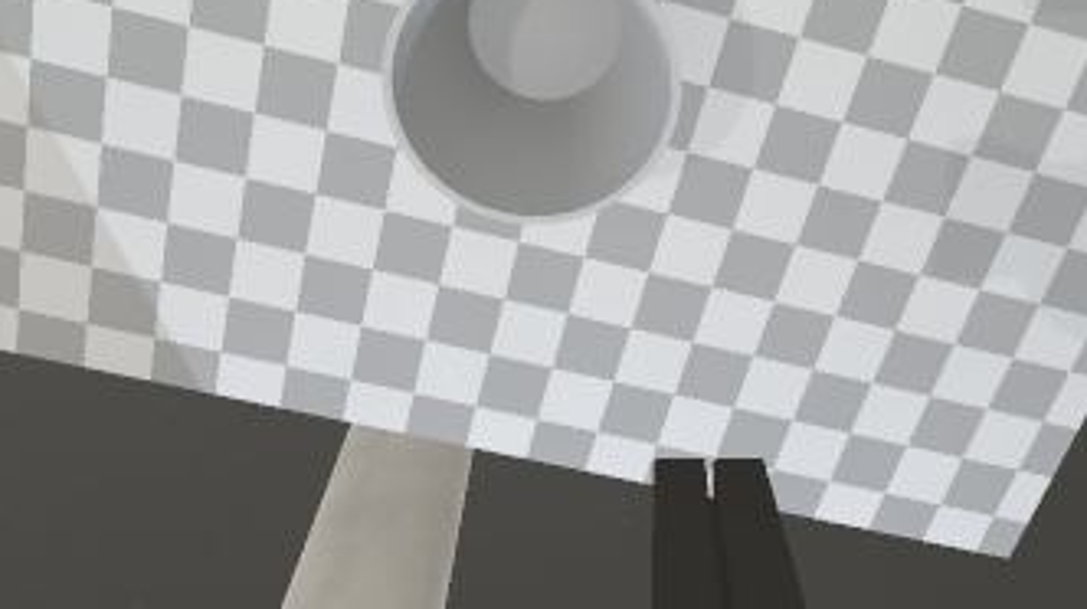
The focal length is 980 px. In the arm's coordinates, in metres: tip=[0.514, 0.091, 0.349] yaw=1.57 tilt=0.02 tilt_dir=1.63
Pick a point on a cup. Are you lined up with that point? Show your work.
Cup: at (532, 80)
Spot straight below the gripper: (631, 26)
Gap right in the picture ≈ -0.038 m
Gap up in the picture ≈ -0.026 m
Picture right, in the arm's axes = (cos(yaw), sin(yaw)) = (cos(1.57), sin(1.57)) = (0.001, 1.000)
Picture up, in the arm's axes = (-sin(yaw), cos(yaw)) = (-1.000, 0.001)
Move = gap right * picture right + gap up * picture up = -0.038 * (0.001, 1.000) + (-0.026) * (-1.000, 0.001) = (0.026, -0.038) m
Target = tip + move = (0.514, 0.091) + (0.026, -0.038) = (0.540, 0.053) m
Distance to move = sqrt(0.026^2 + (-0.038)^2) = 0.046 m
Lined up (within 0.02 m)? 0.046 >= 0.02, so no
